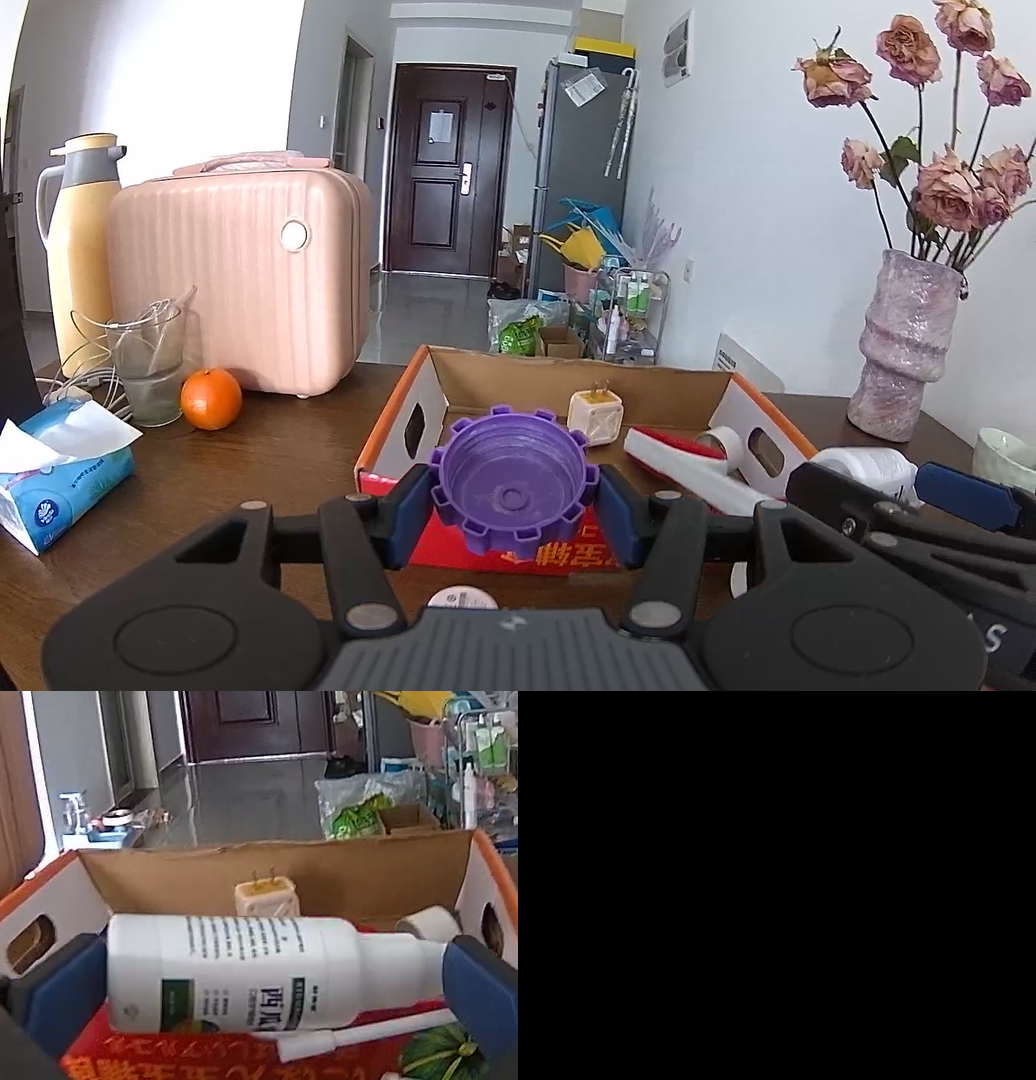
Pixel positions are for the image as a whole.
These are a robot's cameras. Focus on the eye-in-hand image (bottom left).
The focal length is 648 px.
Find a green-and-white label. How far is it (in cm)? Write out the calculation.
Pixel: (267, 974)
Opposite edges: (163, 973), (307, 975)
Apparent size = √((307 - 163)² + (975 - 973)²) = 144 px
True size ≈ 3.1 cm
Distance from the camera = focal length × true size / apparent size = 648 × 3.1 / 144 = 13.9 cm
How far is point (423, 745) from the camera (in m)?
2.70
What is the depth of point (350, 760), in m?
4.29
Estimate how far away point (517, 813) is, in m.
2.07
